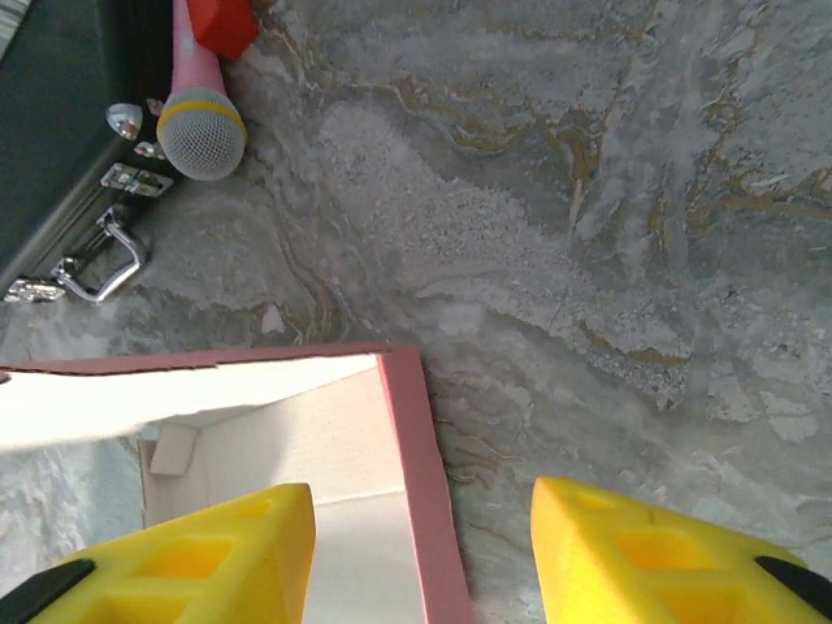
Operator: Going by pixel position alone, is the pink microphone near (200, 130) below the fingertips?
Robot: No.
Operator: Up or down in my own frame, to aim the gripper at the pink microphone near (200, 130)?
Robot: Shift up.
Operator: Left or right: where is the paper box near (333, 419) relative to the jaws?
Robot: Left, I think.
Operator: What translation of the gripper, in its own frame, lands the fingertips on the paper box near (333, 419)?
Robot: Go 4.5 cm to the left, 9.5 cm down and 15.1 cm forward.
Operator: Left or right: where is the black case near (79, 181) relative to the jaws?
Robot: Left, I think.
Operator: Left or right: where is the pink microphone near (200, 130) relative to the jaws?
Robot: Left, I think.
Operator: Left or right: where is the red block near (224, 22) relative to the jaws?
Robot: Left, I think.
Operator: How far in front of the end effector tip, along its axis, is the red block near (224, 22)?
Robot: 30.2 cm along the approach axis.
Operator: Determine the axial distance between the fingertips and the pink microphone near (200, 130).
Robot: Approximately 24.7 cm.
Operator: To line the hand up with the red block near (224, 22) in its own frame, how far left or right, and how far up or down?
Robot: The in-plane displacement from the gripper axis to the red block near (224, 22) amounts to 12.4 cm to the left and 10.3 cm up.
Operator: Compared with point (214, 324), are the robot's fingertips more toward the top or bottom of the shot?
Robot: The robot's fingertips are nearer the bottom of the shot than point (214, 324).
